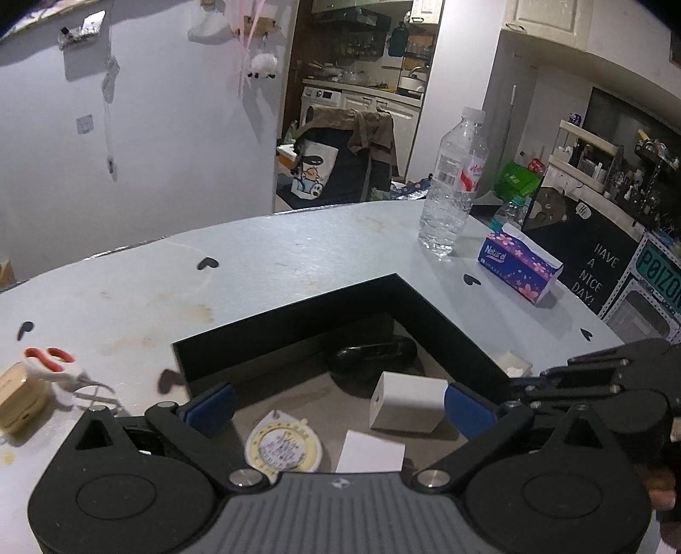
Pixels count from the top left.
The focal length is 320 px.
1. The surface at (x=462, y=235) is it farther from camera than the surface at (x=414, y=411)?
Yep.
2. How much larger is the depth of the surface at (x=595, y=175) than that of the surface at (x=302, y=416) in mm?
789 mm.
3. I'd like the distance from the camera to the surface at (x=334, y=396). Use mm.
259 mm.
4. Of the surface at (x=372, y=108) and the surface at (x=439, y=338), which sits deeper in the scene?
The surface at (x=372, y=108).
